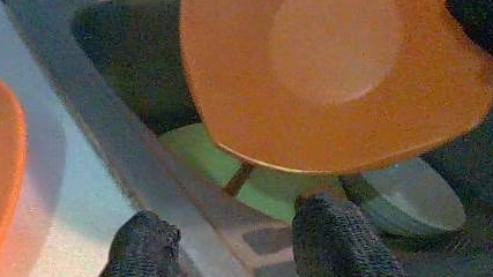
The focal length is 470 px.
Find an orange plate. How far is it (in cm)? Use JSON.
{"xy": [329, 61], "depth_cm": 26.1}
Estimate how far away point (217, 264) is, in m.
0.17
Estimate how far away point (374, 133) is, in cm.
24.5
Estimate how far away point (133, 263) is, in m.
0.08
